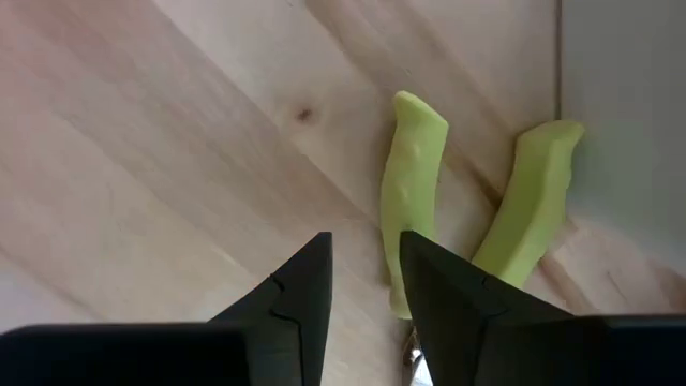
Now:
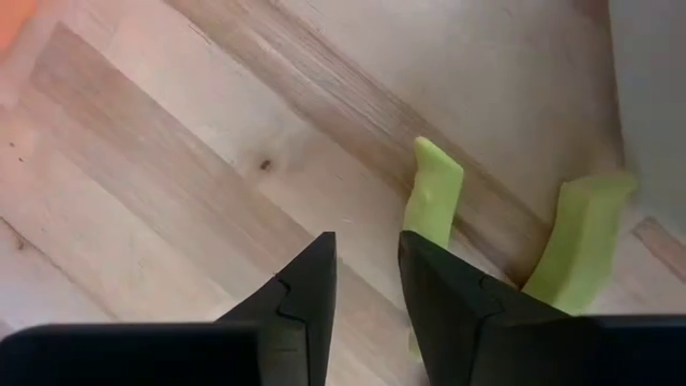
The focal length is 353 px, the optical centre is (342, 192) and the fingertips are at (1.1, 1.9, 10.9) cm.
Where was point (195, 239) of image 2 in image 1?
[202, 199]
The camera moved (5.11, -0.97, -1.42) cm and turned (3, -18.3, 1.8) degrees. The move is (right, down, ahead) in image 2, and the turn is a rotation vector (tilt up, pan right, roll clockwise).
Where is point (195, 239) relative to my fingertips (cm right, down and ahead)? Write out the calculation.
Same point in image 1: (202, 199)
Lens distortion: small
Corrected for the turn = (202, 199) rotated by (-3, 18.3, -1.8) degrees = (322, 219)
Shift in x = 322 - 195 = 127 px
Pixels from centre = 322 - 342 = -20 px
Depth = (focal length · move right - pixels from centre · move ahead) / shift = (353 · 5.11 - (-20) · (-1.42)) / 127 = (1803.83 - 28.4) / 127 = 1775.43 / 127 = 14.0 cm
Right of the camera = (x - centre x) · depth / focal length = (195 - 342) · 14.0 / 353 = -5.8 cm
Down from the camera = (y - centre y) · depth / focal length = (239 - 192) · 14.0 / 353 = 1.9 cm
Offset = (right, down, depth) - fingertips = (-5.8, 1.9, 14.0) - (1.1, 1.9, 10.9) = (-6.9, 0.0, 3.1) cm
Would the fingertips close on that exact spot? no
